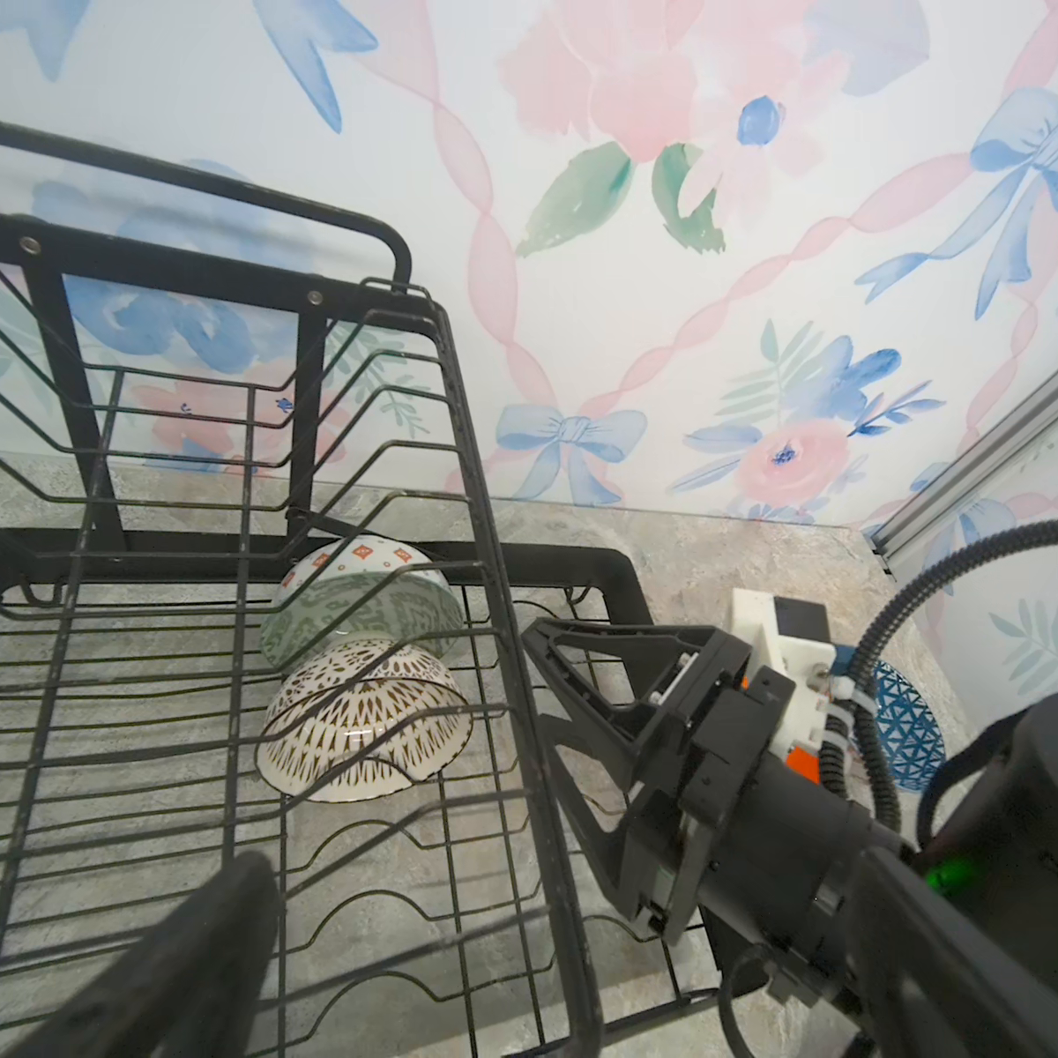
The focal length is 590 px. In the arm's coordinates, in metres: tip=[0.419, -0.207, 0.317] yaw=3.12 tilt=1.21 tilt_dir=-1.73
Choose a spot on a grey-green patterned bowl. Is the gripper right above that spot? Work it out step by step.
Grey-green patterned bowl: at (415, 607)
Spot straight below the gripper: (351, 1036)
Offset right in the image ≈ -0.014 m, after correcting for the viewing angle (in raw pixels, the point is right of the landing spot)
Offset up in the image ≈ 0.183 m
Image right, in the arm's axes = (cos(yaw), sin(yaw)) = (cos(3.12), sin(3.12)) = (-1.000, 0.022)
Image up, in the arm's axes = (-sin(yaw), cos(yaw)) = (-0.022, -1.000)
Move = offset right × image right + offset up × image up = -0.014 × (-1.000, 0.022) + 0.183 × (-0.022, -1.000) = (0.010, -0.183) m
Target = tip + move = (0.419, -0.207) + (0.010, -0.183) = (0.429, -0.390) m
Length of the move = √(0.010² + (-0.183)²) = 0.183 m
Lined up (within 0.02 m)? 0.183 ≥ 0.02, so no
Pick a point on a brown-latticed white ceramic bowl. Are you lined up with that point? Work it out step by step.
Brown-latticed white ceramic bowl: at (333, 729)
Spot straight below the gripper: (351, 1036)
Offset right in the image ≈ -0.043 m
Offset up in the image ≈ 0.131 m
Image right, in the arm's axes = (cos(yaw), sin(yaw)) = (cos(3.12), sin(3.12)) = (-1.000, 0.022)
Image up, in the arm's axes = (-sin(yaw), cos(yaw)) = (-0.022, -1.000)
Move = offset right × image right + offset up × image up = -0.043 × (-1.000, 0.022) + 0.131 × (-0.022, -1.000) = (0.040, -0.132) m
Target = tip + move = (0.419, -0.207) + (0.040, -0.132) = (0.459, -0.339) m
Length of the move = √(0.040² + (-0.132)²) = 0.138 m
Lined up (within 0.02 m)? 0.138 ≥ 0.02, so no
